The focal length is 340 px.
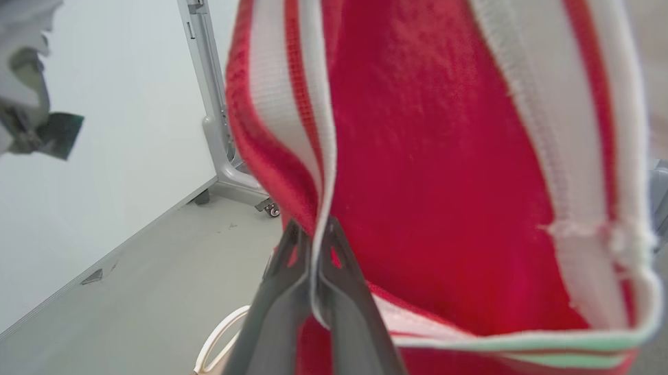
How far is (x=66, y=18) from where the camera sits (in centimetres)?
49.1

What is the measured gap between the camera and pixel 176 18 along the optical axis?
67.1cm

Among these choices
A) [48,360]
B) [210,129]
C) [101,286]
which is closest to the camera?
[48,360]

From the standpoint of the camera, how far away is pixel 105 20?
54.7 centimetres

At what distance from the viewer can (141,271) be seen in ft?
2.33

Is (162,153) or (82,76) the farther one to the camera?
(162,153)

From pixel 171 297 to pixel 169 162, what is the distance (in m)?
0.30

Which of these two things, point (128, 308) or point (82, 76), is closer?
point (82, 76)

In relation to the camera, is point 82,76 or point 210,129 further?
point 210,129

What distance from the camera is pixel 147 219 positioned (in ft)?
2.35

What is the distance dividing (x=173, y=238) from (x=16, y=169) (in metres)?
0.38

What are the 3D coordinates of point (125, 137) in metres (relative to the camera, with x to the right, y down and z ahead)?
(-0.411, -0.100, 0.629)

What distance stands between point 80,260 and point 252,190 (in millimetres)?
408

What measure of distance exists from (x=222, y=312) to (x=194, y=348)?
0.08 meters

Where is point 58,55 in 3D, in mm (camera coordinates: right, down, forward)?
(-441, -213, 494)

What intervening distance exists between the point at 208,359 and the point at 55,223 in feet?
1.27

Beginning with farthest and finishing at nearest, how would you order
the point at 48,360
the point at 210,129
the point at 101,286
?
the point at 210,129 > the point at 101,286 > the point at 48,360

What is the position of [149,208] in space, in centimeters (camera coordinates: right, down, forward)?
(-41.2, 4.6, 71.5)

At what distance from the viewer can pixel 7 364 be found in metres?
0.52

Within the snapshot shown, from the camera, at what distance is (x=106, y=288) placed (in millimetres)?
670

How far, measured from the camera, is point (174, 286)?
2.209 ft

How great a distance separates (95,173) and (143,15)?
0.32 meters

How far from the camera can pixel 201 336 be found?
581 millimetres
